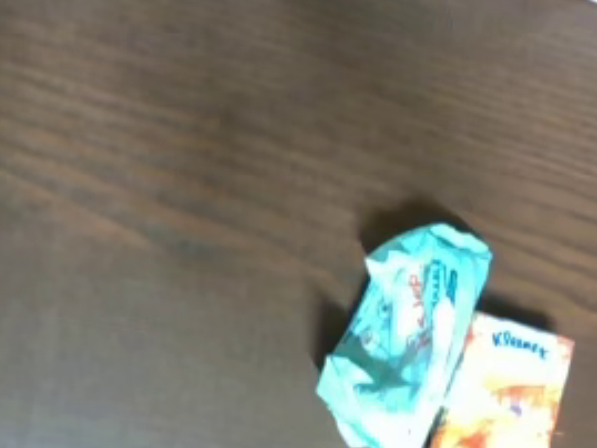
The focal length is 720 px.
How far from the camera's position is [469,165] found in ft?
1.242

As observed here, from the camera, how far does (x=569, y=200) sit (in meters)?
0.385

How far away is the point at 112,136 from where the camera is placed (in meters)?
0.349

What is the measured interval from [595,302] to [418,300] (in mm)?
118

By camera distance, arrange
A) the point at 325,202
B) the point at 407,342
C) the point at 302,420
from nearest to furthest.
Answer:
the point at 407,342, the point at 302,420, the point at 325,202

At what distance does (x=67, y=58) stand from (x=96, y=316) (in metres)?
0.125

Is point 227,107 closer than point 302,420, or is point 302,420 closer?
point 302,420

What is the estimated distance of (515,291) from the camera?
1.210ft

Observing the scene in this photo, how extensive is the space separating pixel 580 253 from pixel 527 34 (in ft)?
0.401

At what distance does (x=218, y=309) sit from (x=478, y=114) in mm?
170

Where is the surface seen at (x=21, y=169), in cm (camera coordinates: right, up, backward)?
(-12.9, 2.5, -33.8)

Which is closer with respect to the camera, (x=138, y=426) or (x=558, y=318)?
(x=138, y=426)

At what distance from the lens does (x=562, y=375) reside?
1.082 feet

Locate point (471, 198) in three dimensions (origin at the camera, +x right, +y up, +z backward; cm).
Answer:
(8.9, 1.2, -37.5)

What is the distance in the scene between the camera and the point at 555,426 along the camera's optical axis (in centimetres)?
35.7

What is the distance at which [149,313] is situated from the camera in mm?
334

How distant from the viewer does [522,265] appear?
1.221 feet

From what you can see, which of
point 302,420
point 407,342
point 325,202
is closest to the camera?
point 407,342

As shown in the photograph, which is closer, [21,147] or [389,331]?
[389,331]

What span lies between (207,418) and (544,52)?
10.38 inches

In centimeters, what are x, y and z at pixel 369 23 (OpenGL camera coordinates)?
(3.7, 10.3, -38.5)

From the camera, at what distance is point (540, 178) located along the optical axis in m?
0.384

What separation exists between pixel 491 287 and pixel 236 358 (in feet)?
0.442
